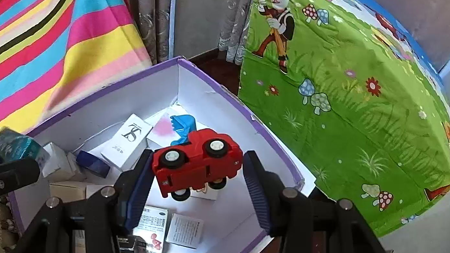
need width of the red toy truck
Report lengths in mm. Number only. 34
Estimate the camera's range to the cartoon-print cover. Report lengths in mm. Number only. 334
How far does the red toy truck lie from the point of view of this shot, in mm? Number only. 107
